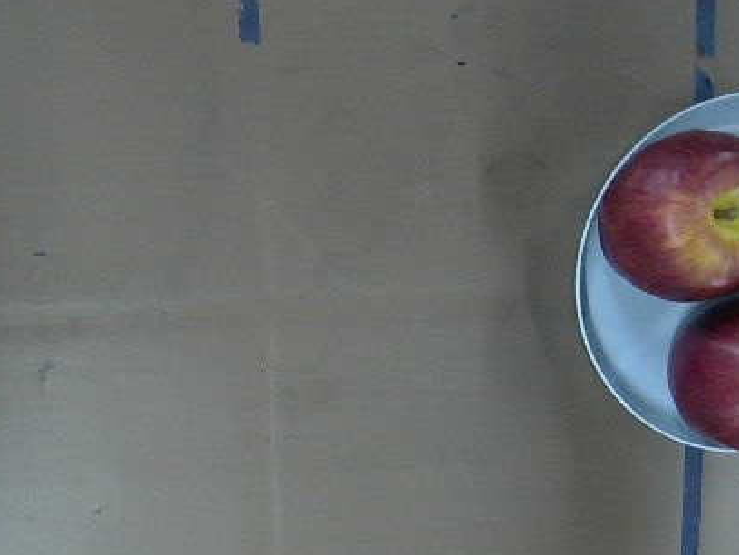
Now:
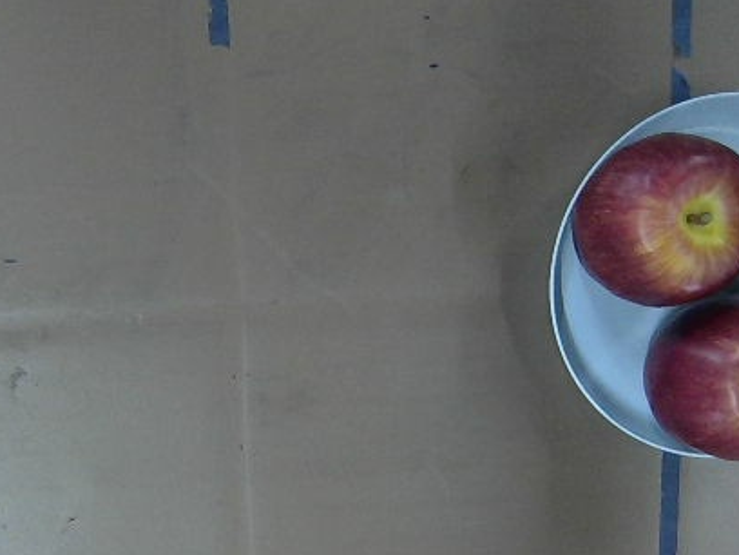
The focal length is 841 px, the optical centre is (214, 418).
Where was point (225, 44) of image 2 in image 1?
[255, 41]
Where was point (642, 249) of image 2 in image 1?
[670, 244]
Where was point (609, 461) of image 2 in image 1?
[632, 456]
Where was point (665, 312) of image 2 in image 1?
[690, 308]
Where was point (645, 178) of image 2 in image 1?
[674, 174]
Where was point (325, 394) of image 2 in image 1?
[351, 388]
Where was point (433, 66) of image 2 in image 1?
[461, 64]
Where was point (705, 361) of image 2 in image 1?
[731, 356]
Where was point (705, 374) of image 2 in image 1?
[731, 368]
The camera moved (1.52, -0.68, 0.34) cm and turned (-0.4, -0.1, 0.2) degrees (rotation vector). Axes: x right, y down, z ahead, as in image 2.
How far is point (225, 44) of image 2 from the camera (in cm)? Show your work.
In image 1: (255, 41)
Lens distortion: small
With the camera's turn undone = (255, 41) rotated by (0.4, 0.1, -0.2) degrees = (255, 34)
Shift in x = 255 − 225 = 30 px
Pixels from centre = 255 − 214 = 41 px
Depth = (focal length × move right − pixels from centre × move ahead) ÷ shift = (841 × 1.52 − 41 × 0.34) ÷ 30 = (1278.32 − 13.94) ÷ 30 = 1264.38 ÷ 30 = 42.1 cm
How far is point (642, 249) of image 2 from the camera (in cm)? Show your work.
In image 1: (670, 244)
Lens distortion: small
With the camera's turn undone = (670, 244) rotated by (0.4, 0.1, -0.2) degrees = (672, 236)
Shift in x = 672 − 642 = 30 px
Pixels from centre = 672 − 214 = 458 px
Depth = (focal length × move right − pixels from centre × move ahead) ÷ shift = (841 × 1.52 − 458 × 0.34) ÷ 30 = (1278.32 − 155.72) ÷ 30 = 1122.6 ÷ 30 = 37.4 cm
